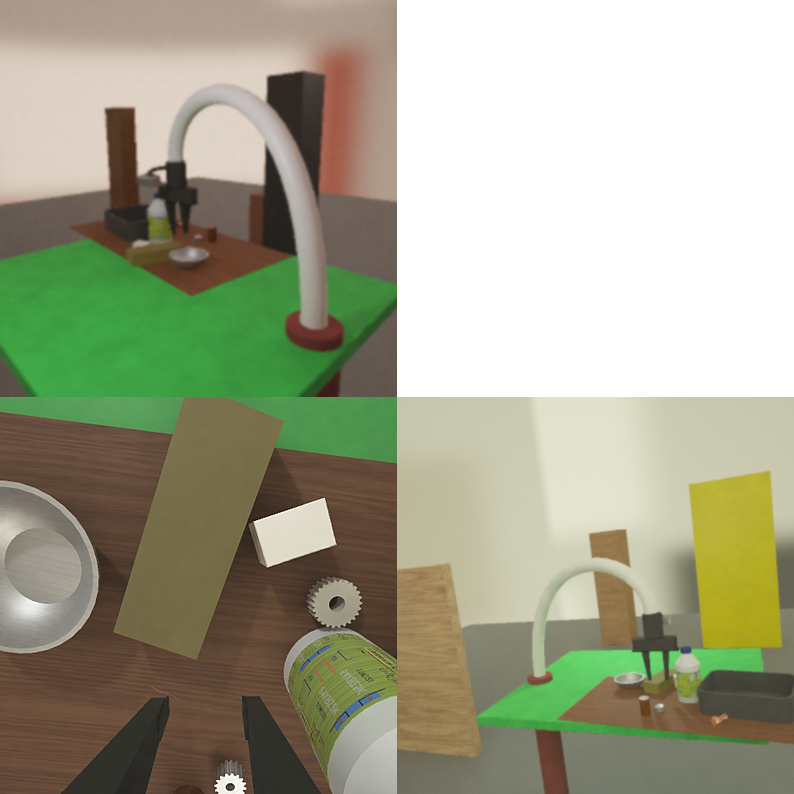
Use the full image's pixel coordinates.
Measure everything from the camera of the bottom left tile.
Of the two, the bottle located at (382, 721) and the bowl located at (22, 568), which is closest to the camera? The bottle.
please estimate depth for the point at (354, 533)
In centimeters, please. 17.8 cm.
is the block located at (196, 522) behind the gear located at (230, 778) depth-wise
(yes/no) No.
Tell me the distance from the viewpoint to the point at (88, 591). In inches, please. 7.3 in.
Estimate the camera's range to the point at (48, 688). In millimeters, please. 216 mm.
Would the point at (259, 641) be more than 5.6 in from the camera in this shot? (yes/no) Yes.
